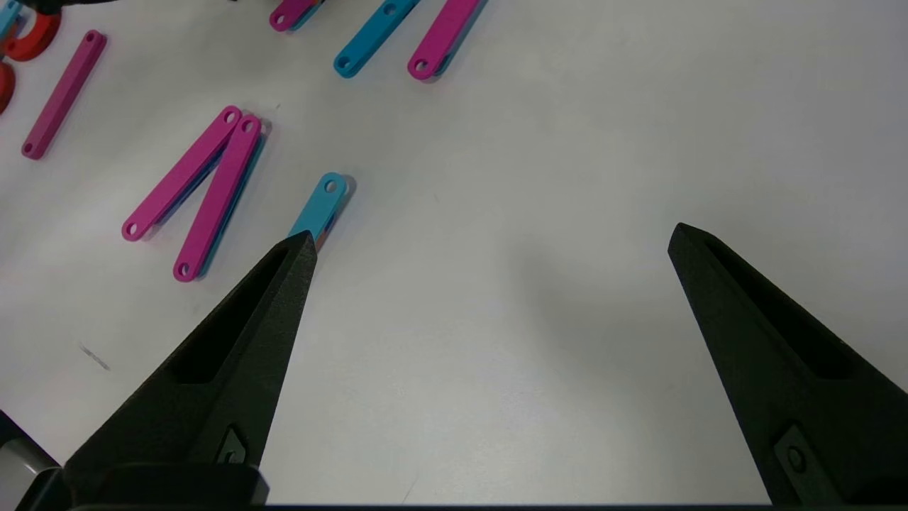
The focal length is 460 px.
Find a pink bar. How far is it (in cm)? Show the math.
Position in the image: (64, 93)
Edge pixels: (29, 158), (100, 32)
Span in the image = sqrt((100 - 29)^2 + (158 - 32)^2) = 145 px
Physical span ≈ 12.6 cm
Distance from the camera = focal length * physical span / span in the image = 460 * 12.6 / 145 = 40.0 cm
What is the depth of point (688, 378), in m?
0.235
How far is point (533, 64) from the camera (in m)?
0.298
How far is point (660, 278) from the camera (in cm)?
25.0
